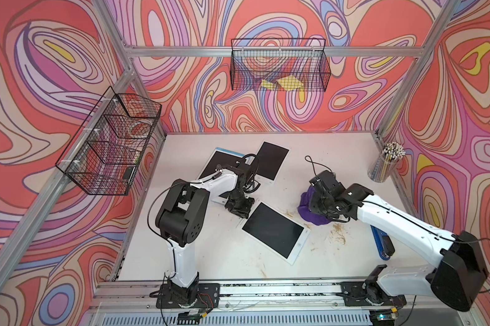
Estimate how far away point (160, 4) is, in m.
0.803
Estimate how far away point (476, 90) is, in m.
0.704
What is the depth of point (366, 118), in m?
1.209
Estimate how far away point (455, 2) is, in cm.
76.9
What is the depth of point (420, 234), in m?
0.460
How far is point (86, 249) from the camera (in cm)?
73.0
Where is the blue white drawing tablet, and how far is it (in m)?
(226, 158), 1.127 m
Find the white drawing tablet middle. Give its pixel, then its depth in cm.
(270, 157), 113.4 cm
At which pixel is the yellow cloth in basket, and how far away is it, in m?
(290, 83), 0.926 m
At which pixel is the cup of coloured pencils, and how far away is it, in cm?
(381, 167), 97.0 cm
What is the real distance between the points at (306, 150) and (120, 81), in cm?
86.2
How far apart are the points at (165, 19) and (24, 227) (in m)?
0.761
